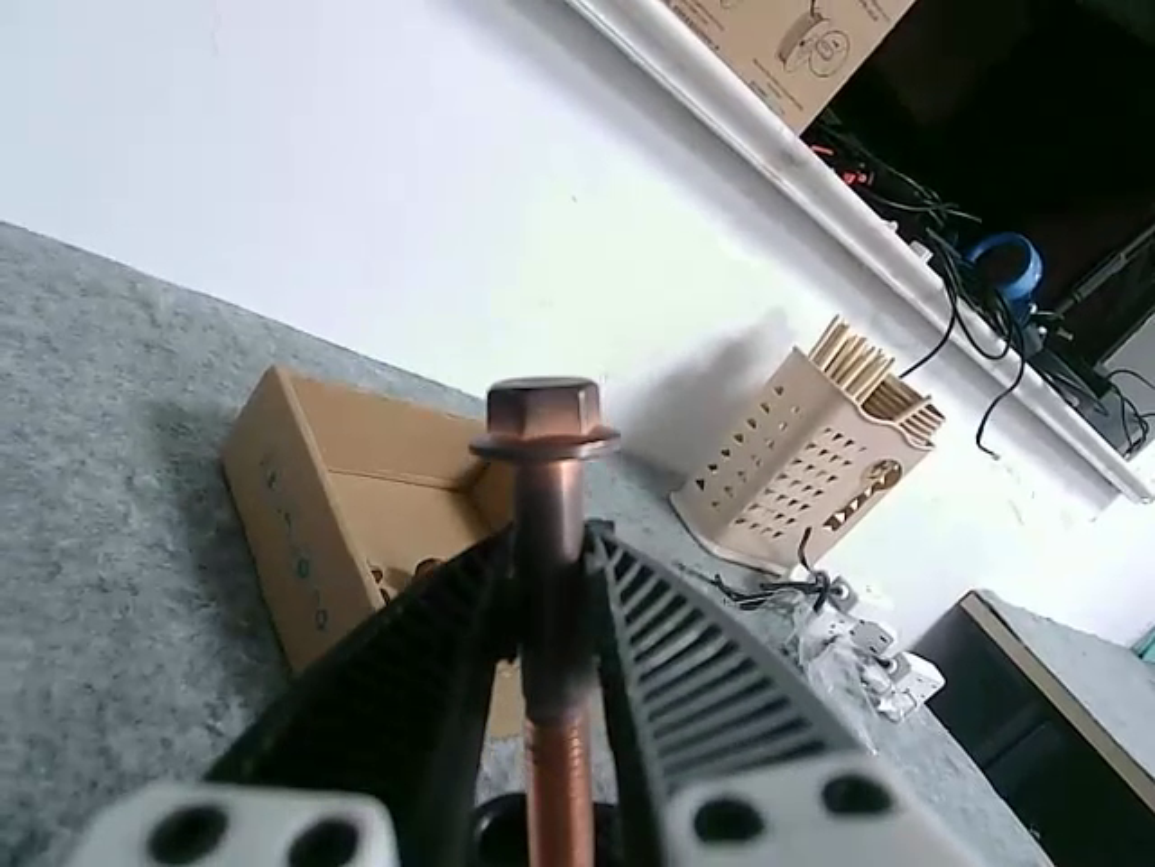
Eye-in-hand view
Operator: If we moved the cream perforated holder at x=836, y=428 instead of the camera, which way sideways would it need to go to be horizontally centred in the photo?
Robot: left
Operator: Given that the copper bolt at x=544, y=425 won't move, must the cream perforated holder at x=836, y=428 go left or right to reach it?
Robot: left
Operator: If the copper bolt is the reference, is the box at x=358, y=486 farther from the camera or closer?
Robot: farther
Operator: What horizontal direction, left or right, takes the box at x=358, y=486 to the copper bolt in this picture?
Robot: right
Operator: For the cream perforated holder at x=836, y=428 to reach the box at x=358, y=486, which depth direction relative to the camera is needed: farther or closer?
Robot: closer
